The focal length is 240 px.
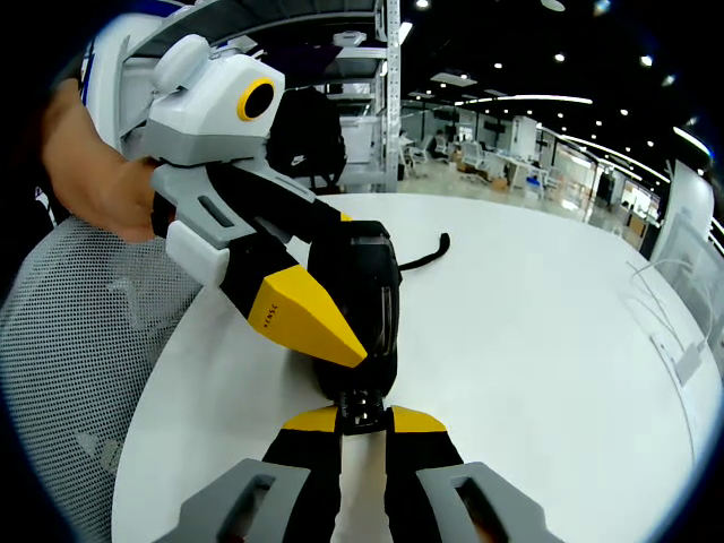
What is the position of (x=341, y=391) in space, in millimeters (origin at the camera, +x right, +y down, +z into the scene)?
(-14, 58, 123)

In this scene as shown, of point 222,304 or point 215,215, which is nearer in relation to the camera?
point 215,215

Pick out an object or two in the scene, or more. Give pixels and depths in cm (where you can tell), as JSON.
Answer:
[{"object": "case", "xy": [360, 290], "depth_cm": 10.9}, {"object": "grey mesh chair", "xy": [79, 341]}]

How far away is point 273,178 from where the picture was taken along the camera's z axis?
0.144 m

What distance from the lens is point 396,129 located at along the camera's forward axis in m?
0.823

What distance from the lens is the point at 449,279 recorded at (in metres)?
0.231

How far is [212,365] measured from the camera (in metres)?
0.148

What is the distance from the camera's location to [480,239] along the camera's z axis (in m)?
0.306

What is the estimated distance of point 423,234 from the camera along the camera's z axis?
314 mm

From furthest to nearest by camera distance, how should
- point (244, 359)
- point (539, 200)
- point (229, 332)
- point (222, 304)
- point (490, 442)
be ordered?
point (539, 200) → point (222, 304) → point (229, 332) → point (244, 359) → point (490, 442)

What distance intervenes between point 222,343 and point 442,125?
5980 mm

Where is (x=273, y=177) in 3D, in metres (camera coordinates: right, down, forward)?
(-0.064, -0.076, 0.145)

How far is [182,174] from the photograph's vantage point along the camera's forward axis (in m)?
0.081

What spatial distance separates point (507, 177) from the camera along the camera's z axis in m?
3.416

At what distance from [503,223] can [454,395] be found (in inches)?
13.63

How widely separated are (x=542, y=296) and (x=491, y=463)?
7.41 inches

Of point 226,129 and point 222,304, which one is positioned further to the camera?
point 222,304

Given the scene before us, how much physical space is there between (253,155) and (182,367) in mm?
169
